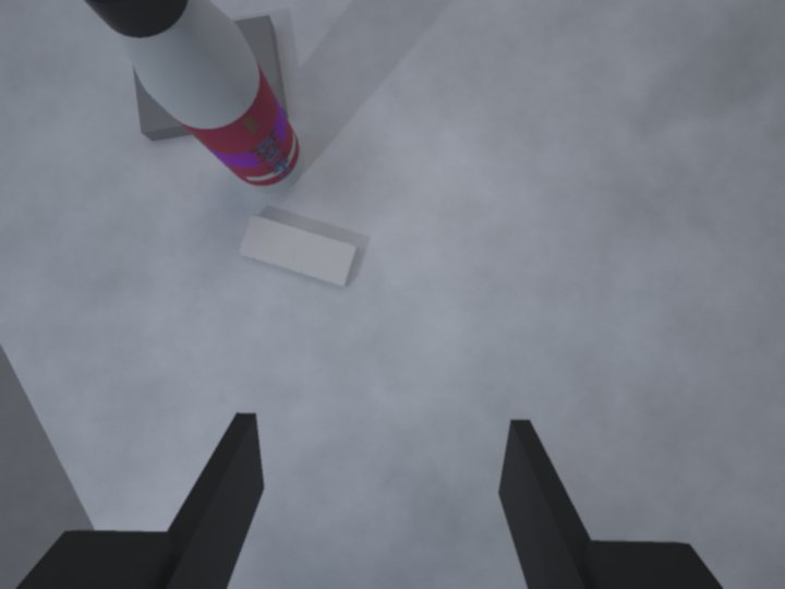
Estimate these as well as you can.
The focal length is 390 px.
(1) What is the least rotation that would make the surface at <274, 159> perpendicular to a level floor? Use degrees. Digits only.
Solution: 0
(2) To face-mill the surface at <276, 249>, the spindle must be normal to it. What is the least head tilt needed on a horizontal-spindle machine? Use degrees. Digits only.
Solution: 90
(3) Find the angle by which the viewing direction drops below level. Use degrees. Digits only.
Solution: 86
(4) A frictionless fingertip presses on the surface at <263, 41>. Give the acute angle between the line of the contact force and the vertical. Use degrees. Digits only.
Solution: 0
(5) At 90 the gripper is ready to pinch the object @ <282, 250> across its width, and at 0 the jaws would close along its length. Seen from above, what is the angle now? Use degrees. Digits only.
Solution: 16
